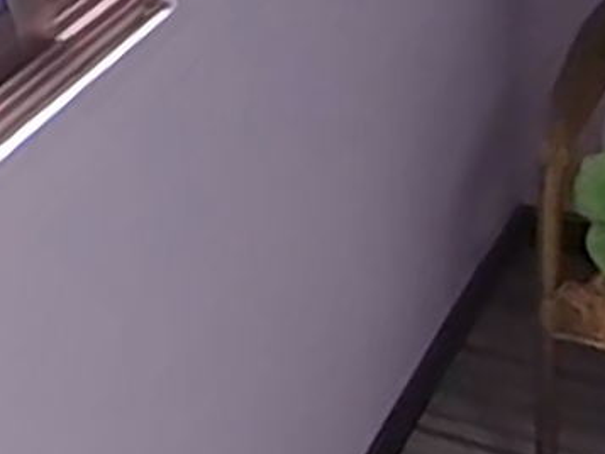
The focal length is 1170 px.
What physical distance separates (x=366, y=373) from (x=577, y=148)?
0.608m

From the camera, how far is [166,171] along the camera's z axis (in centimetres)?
200.3

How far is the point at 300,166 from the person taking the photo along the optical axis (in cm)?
201.9

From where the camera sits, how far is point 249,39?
198.5 cm

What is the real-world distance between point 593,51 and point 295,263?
64.3 cm

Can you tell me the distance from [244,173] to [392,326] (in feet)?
1.194

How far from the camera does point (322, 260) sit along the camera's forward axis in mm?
2020

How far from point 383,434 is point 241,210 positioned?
17.82 inches

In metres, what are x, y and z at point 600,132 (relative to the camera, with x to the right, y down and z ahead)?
(0.408, -0.129, 1.595)

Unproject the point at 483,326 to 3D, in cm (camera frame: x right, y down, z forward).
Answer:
(31.0, 16.9, 198.8)

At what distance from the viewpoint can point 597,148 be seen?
5.180ft

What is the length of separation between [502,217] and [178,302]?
1.916 feet

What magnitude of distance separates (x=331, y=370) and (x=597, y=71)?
2.271 feet

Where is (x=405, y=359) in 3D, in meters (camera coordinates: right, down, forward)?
(0.175, 0.226, 1.976)

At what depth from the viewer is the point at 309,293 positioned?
2010 mm

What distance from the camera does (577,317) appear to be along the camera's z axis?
1570 millimetres

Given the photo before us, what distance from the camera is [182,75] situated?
6.578ft

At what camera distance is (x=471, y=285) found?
2.019 metres
